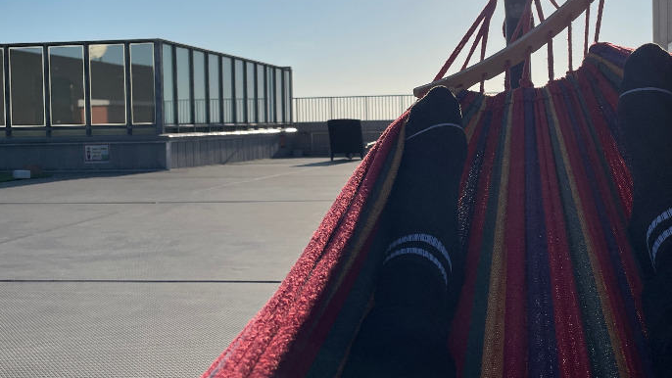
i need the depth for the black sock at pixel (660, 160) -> about 78.8 centimetres
